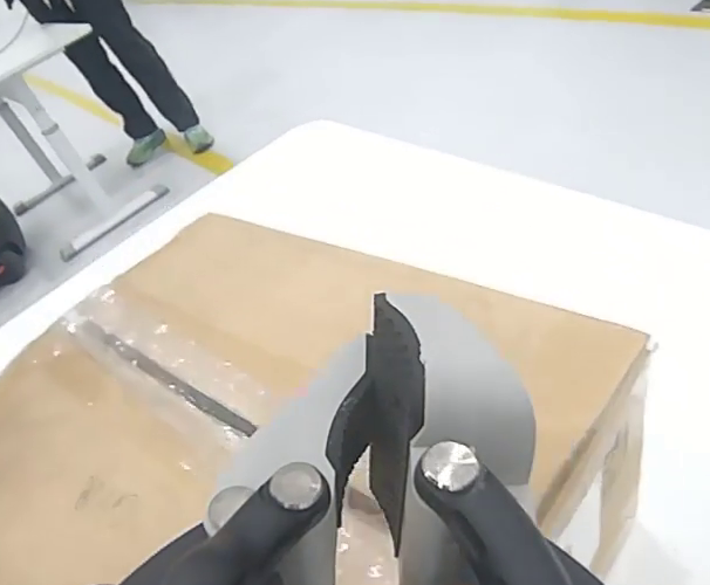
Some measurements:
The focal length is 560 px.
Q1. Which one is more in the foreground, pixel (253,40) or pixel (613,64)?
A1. pixel (613,64)

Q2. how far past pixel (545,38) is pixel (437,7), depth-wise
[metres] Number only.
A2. 0.60

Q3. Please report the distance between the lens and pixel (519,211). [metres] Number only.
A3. 0.57

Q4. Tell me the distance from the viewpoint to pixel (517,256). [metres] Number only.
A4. 0.52

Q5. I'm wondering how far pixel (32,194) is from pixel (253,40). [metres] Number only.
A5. 1.57

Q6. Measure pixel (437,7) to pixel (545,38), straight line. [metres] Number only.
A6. 0.80

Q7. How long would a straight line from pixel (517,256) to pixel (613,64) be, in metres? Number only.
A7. 1.82

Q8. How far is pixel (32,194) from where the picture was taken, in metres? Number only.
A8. 2.63

